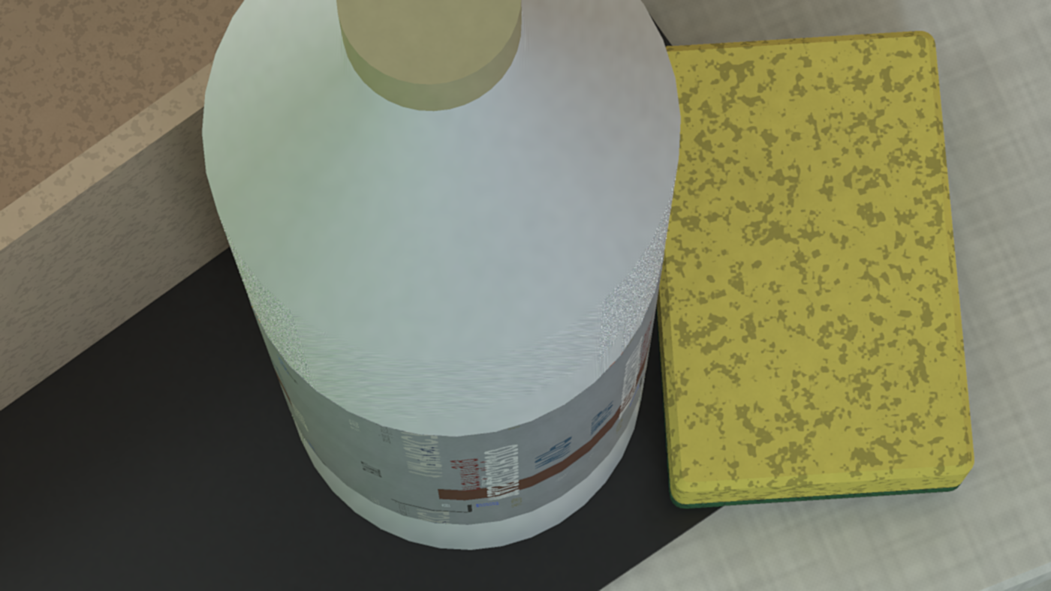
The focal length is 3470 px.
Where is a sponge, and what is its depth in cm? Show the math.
Location: (811, 276)
Opposite edges: (790, 39), (823, 499)
Apparent size = sqrt((823 - 790)^2 + (499 - 39)^2) = 461 px
True size ≈ 11.3 cm
Distance from the camera = focal length * true size / apparent size = 3470 * 11.3 / 461 = 85.1 cm
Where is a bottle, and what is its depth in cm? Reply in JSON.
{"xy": [450, 243], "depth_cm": 60.5}
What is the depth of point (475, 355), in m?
0.629
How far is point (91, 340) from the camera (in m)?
0.863
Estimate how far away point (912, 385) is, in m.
0.836
